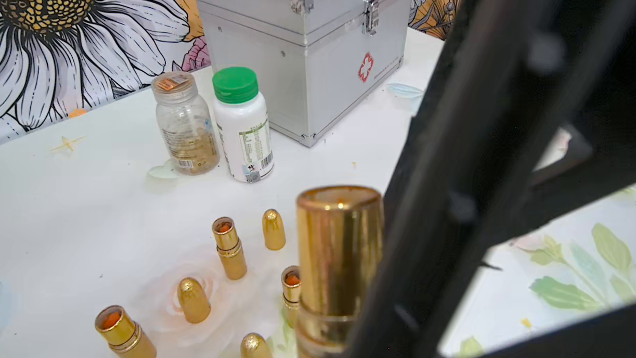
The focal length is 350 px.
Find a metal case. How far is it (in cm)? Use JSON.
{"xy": [310, 18], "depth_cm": 33.6}
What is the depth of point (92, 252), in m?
0.32
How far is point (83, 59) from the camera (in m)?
0.47
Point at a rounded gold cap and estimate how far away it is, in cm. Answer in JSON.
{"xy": [255, 350], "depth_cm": 23.4}
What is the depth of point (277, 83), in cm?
39.9
